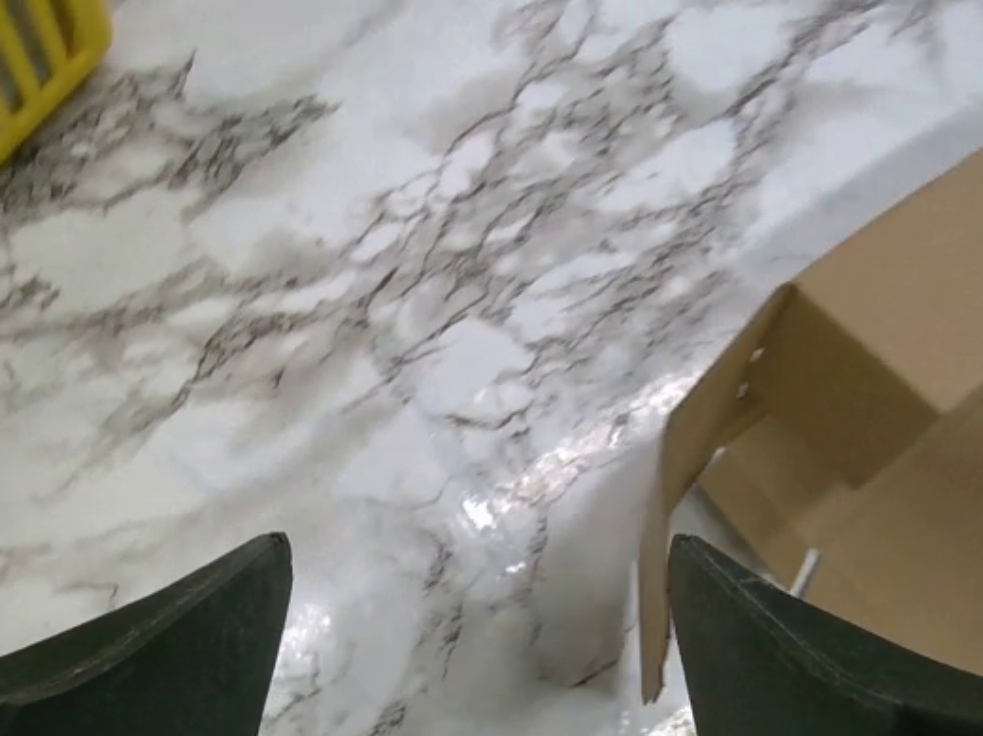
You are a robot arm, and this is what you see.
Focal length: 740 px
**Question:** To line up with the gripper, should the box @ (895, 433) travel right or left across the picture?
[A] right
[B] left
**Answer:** B

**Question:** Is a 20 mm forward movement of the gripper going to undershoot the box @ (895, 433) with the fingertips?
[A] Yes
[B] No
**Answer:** A

